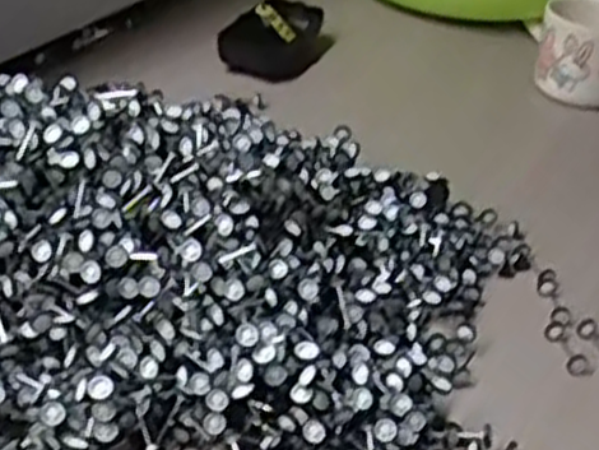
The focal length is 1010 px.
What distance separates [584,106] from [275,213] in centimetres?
32.7

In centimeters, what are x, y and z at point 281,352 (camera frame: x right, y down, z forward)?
(-0.8, 5.2, 41.1)

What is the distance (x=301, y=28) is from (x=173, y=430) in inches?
16.32

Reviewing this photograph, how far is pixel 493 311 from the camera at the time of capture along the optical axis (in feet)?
1.69

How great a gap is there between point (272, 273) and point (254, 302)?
0.02m

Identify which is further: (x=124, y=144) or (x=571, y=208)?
(x=571, y=208)

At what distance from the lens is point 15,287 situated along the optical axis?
44.7 cm

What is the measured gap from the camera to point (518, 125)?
77.5cm

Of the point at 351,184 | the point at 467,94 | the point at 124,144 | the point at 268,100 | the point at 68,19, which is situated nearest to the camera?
the point at 124,144

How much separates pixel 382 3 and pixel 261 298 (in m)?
0.46

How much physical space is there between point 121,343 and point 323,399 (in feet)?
0.29

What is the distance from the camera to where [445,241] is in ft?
1.71

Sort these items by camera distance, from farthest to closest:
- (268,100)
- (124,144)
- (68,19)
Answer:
(68,19) → (268,100) → (124,144)

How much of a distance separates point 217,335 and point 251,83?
0.32 metres

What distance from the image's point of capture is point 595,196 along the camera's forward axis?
31.48 inches

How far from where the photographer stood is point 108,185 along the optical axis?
0.48 metres

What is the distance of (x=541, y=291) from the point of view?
1.759 ft

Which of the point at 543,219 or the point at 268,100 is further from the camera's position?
the point at 543,219

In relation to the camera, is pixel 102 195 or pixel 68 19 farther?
pixel 68 19

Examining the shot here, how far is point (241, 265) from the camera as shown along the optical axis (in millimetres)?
449

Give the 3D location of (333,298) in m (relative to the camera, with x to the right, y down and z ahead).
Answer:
(0.016, 0.036, 0.492)

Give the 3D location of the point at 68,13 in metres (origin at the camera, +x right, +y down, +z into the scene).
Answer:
(-0.267, -0.244, 1.192)

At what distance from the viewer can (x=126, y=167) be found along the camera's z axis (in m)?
0.48
